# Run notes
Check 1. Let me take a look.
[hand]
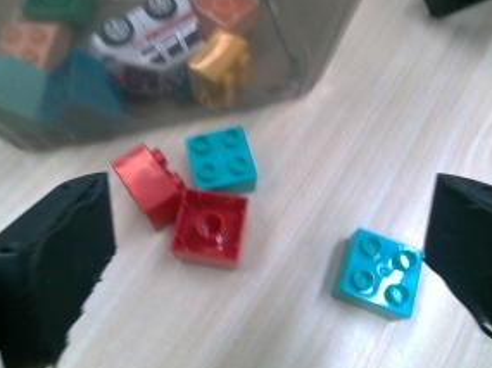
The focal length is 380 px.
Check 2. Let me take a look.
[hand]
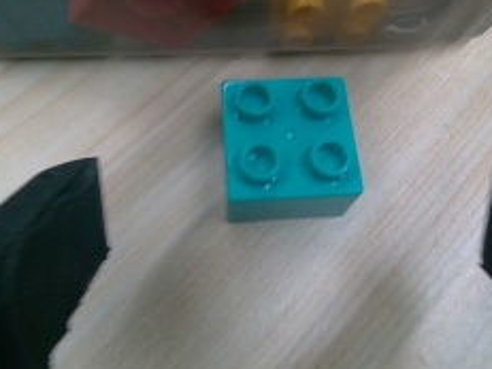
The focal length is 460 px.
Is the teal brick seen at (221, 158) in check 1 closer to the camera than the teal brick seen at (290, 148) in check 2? Nope.
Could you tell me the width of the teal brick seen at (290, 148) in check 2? About 3.2 cm.
